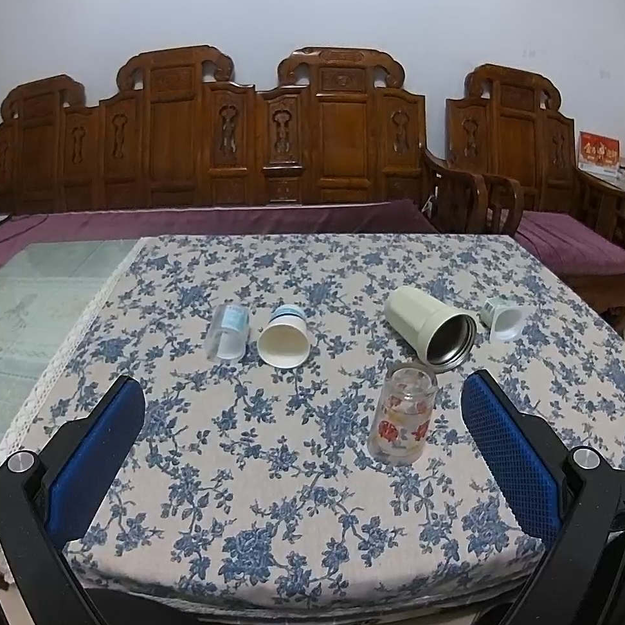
The white paper cup at pixel [285, 340] — how wide is it in reality?
[A] 67 mm
[B] 41 mm
[C] 110 mm
[A] 67 mm
